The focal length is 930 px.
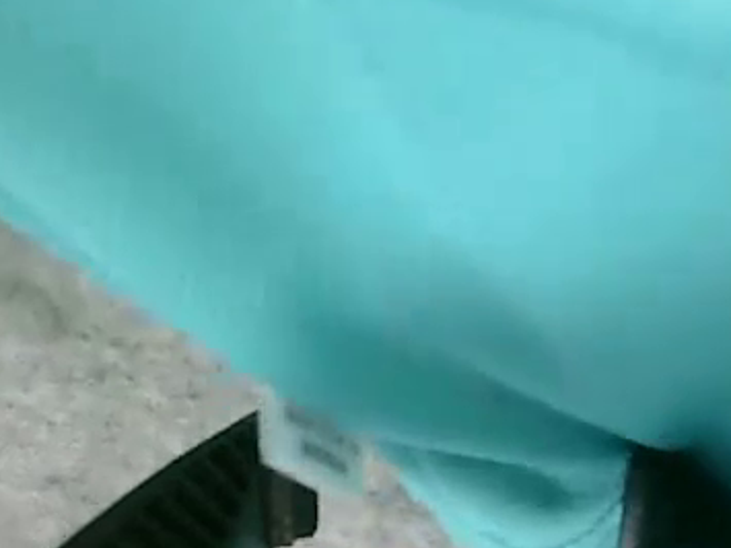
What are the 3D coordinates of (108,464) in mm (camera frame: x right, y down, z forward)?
(-40, 30, 147)

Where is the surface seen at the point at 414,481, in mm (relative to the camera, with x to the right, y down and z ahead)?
(7, 28, 127)

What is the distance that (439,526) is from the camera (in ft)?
0.46

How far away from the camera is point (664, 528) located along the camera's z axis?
0.10 m

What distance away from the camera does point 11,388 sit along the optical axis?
0.14m

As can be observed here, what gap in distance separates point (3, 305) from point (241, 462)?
1.50 inches

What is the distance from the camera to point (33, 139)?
10.4 centimetres

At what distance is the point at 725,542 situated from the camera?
98 mm

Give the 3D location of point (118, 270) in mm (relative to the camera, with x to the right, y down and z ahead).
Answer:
(-30, 0, 115)

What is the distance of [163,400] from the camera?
0.427ft

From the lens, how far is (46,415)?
14.0 cm

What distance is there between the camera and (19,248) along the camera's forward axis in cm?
11.4

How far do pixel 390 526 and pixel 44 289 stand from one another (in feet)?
0.21

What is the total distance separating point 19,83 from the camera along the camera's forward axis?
10.0 cm
